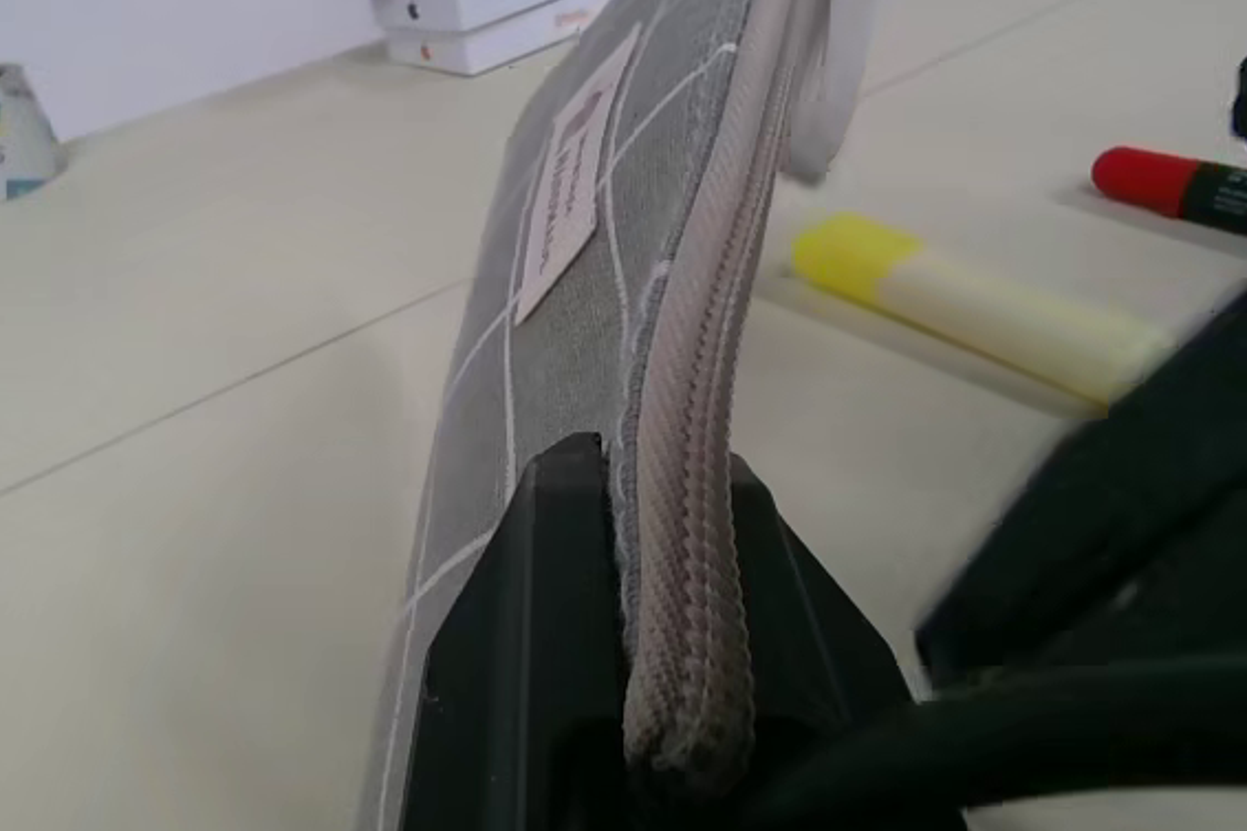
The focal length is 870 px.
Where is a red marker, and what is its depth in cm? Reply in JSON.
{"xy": [1177, 186], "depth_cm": 27.2}
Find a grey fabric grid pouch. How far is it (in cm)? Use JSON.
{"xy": [648, 150], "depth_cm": 12.3}
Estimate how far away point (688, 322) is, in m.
0.076
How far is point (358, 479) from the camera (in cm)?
23.1
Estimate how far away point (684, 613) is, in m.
0.062
